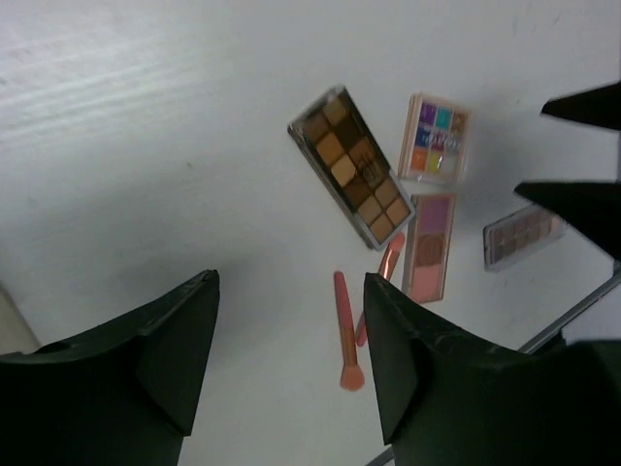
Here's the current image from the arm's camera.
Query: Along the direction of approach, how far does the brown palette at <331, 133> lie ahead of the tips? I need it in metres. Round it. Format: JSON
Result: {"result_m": 0.16}
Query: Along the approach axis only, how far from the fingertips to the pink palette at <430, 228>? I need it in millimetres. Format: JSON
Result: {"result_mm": 147}
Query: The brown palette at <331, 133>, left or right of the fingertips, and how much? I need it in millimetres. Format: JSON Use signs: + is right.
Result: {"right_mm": 25}
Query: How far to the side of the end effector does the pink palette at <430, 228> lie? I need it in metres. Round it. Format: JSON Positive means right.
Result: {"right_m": 0.12}
